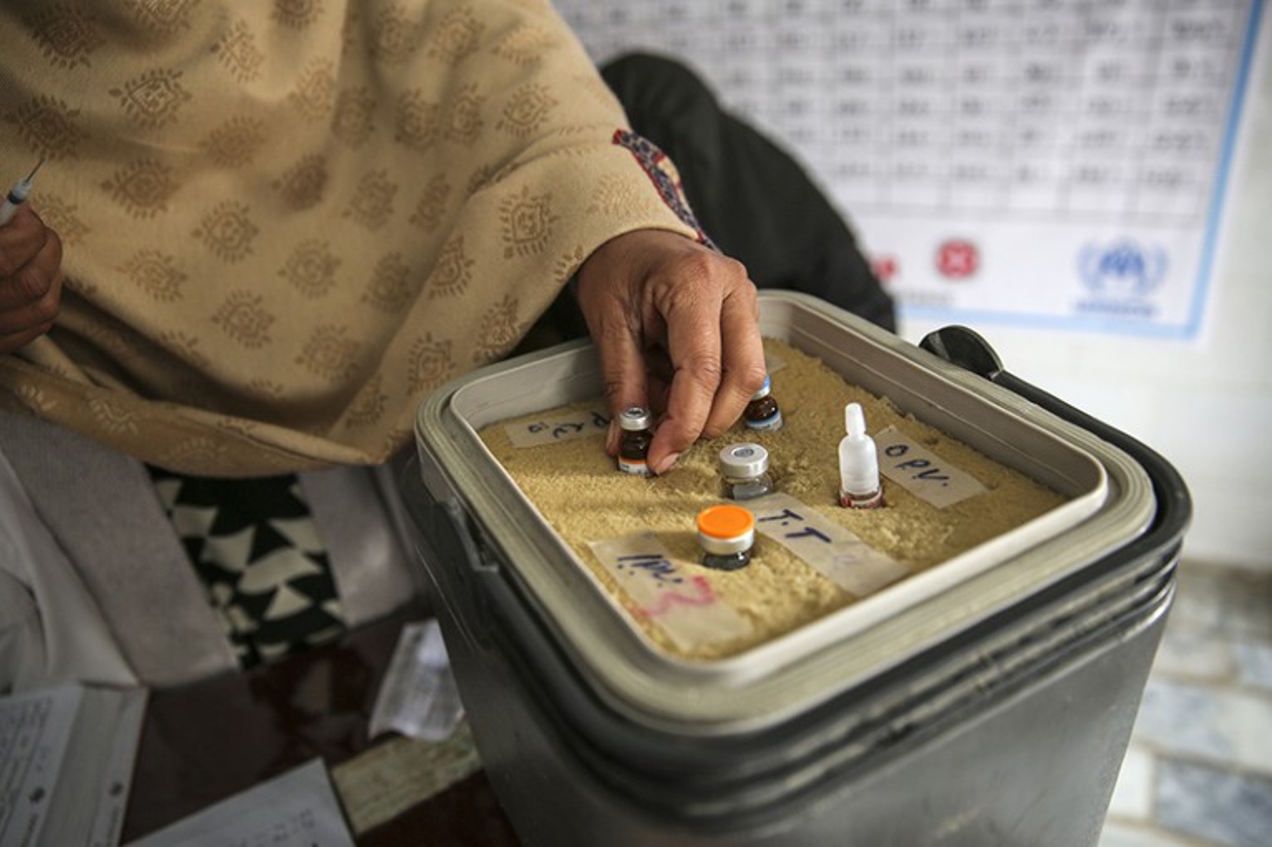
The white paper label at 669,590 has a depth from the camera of 0.503 meters.
